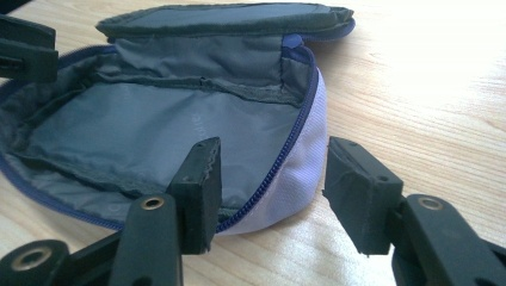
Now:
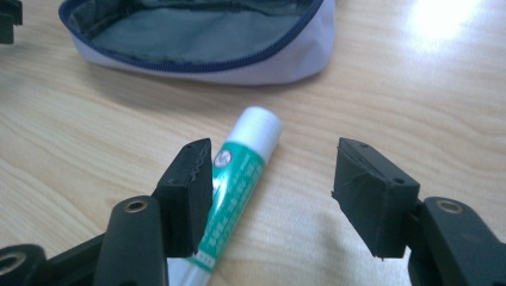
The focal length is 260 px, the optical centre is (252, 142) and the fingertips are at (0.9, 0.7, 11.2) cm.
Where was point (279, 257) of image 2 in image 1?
out of view
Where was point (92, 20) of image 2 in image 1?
[33, 107]
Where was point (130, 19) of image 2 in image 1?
[84, 99]
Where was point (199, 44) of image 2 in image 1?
[159, 146]
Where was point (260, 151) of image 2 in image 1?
out of view
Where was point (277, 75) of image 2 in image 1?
[248, 225]
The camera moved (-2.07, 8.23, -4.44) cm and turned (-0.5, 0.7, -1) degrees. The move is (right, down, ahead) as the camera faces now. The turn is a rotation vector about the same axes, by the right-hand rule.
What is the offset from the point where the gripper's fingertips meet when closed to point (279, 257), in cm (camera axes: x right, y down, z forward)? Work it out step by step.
Match in image 1: out of view, so can't triangulate
Depth ≈ 12.0 cm
Right of the camera = (x - centre x) × depth / focal length = (279 - 252) × 12.0 / 260 = 1.2 cm
Down from the camera = (y - centre y) × depth / focal length = (257 - 142) × 12.0 / 260 = 5.3 cm
Offset = (right, down, depth) - fingertips = (1.2, 5.3, 12.0) - (0.9, 0.7, 11.2) = (0.3, 4.6, 0.8) cm
Between the fingers? no
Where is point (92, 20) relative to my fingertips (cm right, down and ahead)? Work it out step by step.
Match in image 1: (33, 107)
Lens distortion: small
Without the rotation = (33, 107) rotated by (0.5, -0.7, 1) degrees = (28, 100)
Disparity in y = 100 - 20 = 80 px
Pixels from centre = 100 - 142 = -42 px
Depth = (focal length × move down - pixels from centre × move ahead) / disparity = (260 × 8.23 - (-42) × (-4.44)) / 80 = (2139.8 - 186.48) / 80 = 1953.32 / 80 = 24.4 cm
Right of the camera ≈ -15.2 cm
Down from the camera ≈ -11.6 cm
Offset = (right, down, depth) - fingertips = (-15.2, -11.6, 24.4) - (0.9, 0.7, 11.2) = (-16.1, -12.3, 13.2) cm
Between the fingers? no
